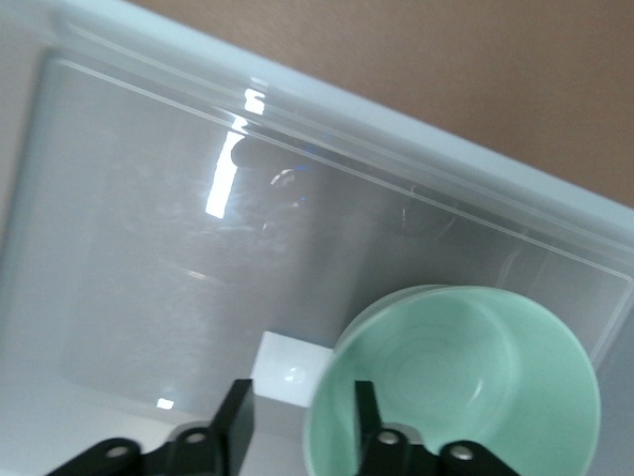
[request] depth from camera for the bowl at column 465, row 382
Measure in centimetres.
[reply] Around 21.5 centimetres
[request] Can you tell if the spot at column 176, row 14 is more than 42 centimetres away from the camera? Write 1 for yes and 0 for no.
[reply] 0
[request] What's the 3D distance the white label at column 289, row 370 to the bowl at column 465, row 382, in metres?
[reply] Around 0.093 metres
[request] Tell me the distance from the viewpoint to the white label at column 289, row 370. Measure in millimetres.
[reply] Around 210 millimetres
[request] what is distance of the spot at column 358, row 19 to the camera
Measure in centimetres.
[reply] Around 16.9 centimetres
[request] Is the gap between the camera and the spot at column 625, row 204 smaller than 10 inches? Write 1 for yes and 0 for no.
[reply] 1
